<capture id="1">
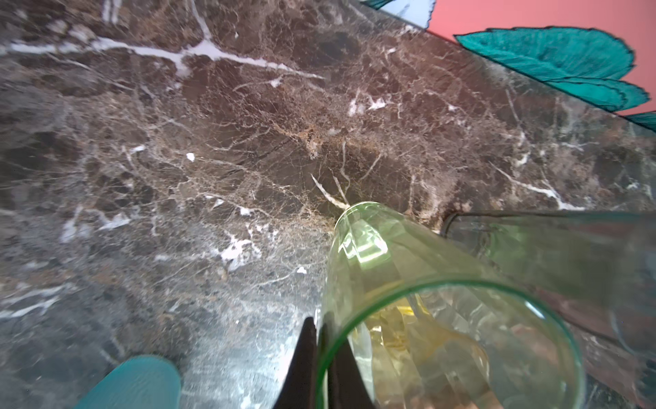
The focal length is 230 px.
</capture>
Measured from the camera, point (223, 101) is 19.8 centimeters away.
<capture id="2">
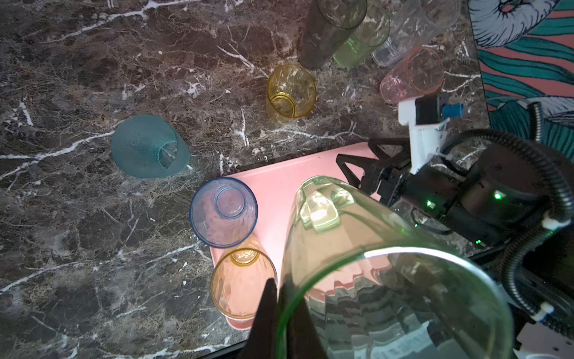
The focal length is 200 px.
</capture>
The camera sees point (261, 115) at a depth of 41.1 centimeters.
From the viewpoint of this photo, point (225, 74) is 39.9 centimeters away.
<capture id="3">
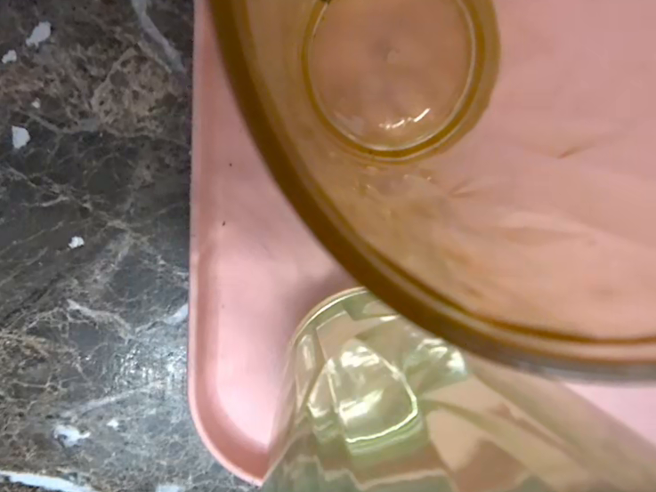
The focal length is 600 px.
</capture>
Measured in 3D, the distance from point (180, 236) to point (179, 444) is 7.2 centimeters.
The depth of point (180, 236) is 19.8 centimeters.
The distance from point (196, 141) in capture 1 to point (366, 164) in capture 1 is 15.8 centimeters.
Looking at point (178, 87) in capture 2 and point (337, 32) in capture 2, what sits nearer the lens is point (337, 32) in capture 2.
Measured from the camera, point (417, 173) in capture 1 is 25.6 centimeters away.
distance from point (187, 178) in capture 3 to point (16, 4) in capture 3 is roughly 7.2 centimeters
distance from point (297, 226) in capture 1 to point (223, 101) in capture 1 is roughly 12.2 centimeters
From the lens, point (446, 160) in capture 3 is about 20.0 centimeters away.
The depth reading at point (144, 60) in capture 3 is 18.8 centimeters.
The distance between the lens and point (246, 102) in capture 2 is 40.5 centimeters.
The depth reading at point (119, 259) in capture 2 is 35.2 centimeters.
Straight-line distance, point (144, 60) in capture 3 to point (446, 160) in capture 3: 10.1 centimeters.
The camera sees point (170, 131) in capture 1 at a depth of 18.8 centimeters.
